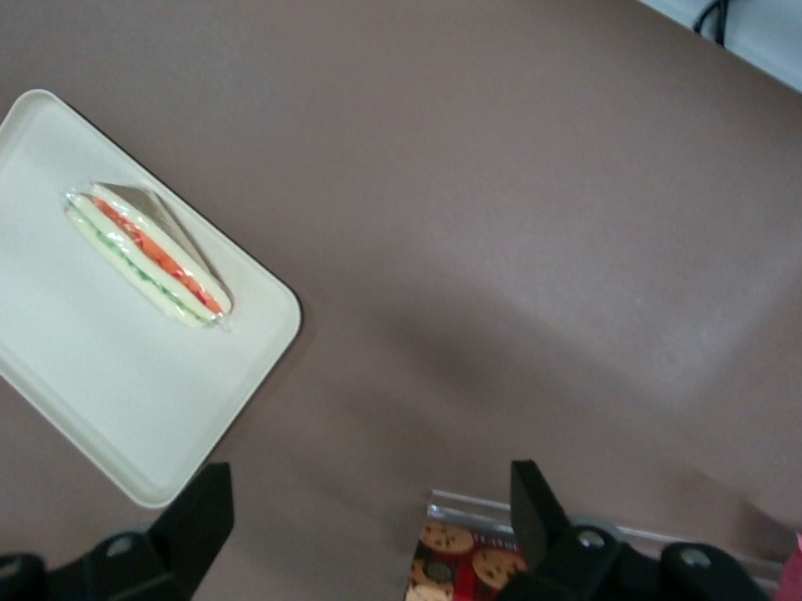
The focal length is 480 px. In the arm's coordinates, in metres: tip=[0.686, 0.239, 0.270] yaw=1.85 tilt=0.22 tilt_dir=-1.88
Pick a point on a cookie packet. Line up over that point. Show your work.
Cookie packet: pixel (463, 565)
Going straight down, the gripper lands at: (454, 358)
Error right in the image ≈ 0.011 m
Error up in the image ≈ -0.143 m
Image right, in the arm's axes = (cos(yaw), sin(yaw)) = (cos(1.85), sin(1.85)) = (-0.276, 0.961)
Image up, in the arm's axes = (-sin(yaw), cos(yaw)) = (-0.961, -0.276)
Move = error right * image right + error up * image up = 0.011 * (-0.276, 0.961) + (-0.143) * (-0.961, -0.276) = (0.134, 0.050) m
New position = tip + move = (0.686, 0.239) + (0.134, 0.050) = (0.820, 0.289) m
Length of the move = sqrt(0.134^2 + 0.050^2) = 0.143 m
Lined up already (within 0.02 m)? 0.143 >= 0.02, so no
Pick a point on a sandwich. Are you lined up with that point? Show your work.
Sandwich: pixel (148, 257)
Going straight down, the gripper lands at: (454, 358)
Error right in the image ≈ -0.267 m
Error up in the image ≈ 0.094 m
Image right, in the arm's axes = (cos(yaw), sin(yaw)) = (cos(1.85), sin(1.85)) = (-0.276, 0.961)
Image up, in the arm's axes = (-sin(yaw), cos(yaw)) = (-0.961, -0.276)
Move = error right * image right + error up * image up = -0.267 * (-0.276, 0.961) + 0.094 * (-0.961, -0.276) = (-0.017, -0.283) m
New position = tip + move = (0.686, 0.239) + (-0.017, -0.283) = (0.669, -0.044) m
Length of the move = sqrt((-0.017)^2 + (-0.283)^2) = 0.284 m
Lined up (within 0.02 m)? 0.284 >= 0.02, so no
